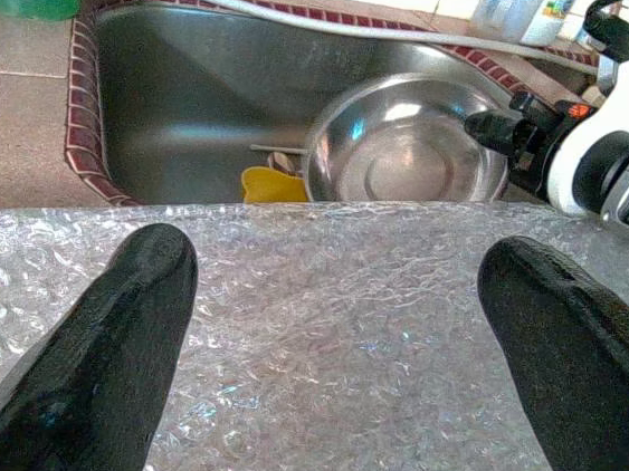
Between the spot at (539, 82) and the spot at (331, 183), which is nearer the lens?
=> spot at (331, 183)
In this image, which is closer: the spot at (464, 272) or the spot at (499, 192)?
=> spot at (464, 272)
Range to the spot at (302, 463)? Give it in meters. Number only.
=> 0.114
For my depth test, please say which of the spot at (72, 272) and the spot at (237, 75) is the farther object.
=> spot at (237, 75)
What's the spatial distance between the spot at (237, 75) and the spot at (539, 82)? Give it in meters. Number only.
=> 0.330
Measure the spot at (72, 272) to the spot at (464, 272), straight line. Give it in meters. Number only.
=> 0.144
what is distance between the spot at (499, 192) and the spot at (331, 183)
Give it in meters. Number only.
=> 0.120
